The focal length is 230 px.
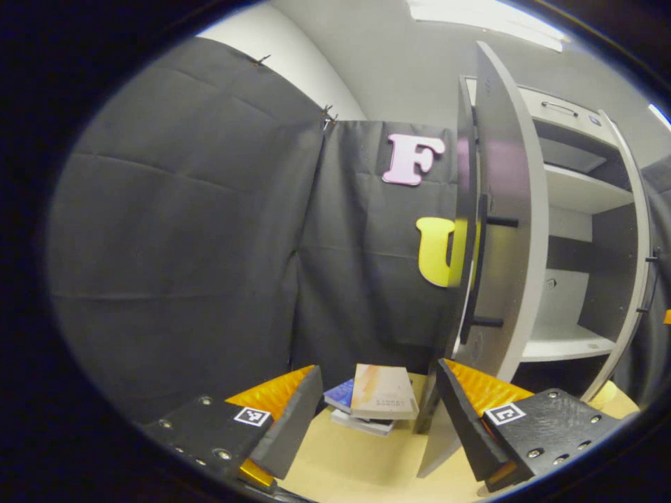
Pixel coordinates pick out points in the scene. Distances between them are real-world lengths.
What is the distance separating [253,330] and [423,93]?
2.57m

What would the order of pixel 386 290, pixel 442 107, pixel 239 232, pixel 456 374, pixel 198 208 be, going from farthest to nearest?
pixel 442 107 > pixel 386 290 > pixel 239 232 > pixel 198 208 > pixel 456 374

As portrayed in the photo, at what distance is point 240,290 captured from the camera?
726mm

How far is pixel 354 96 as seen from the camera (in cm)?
192.3

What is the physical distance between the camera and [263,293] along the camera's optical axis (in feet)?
2.64

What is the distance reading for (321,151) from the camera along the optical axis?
1037 millimetres

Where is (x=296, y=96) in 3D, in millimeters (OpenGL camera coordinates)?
(-237, 874, -857)

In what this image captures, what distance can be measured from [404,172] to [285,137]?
1.880 feet

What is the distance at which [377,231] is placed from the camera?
3.041ft

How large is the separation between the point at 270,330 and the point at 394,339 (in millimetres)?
523

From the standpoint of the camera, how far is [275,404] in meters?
0.09

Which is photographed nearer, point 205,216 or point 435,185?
point 205,216

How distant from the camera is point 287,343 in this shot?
2.954 ft

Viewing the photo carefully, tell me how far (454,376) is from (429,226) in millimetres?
876

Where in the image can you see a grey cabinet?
[574, 188]

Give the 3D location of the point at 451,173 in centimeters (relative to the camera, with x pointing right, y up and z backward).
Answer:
(53.6, 42.8, -89.5)

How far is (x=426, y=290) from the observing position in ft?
2.82

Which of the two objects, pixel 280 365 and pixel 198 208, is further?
pixel 280 365

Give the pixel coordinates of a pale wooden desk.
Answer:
(372, 464)
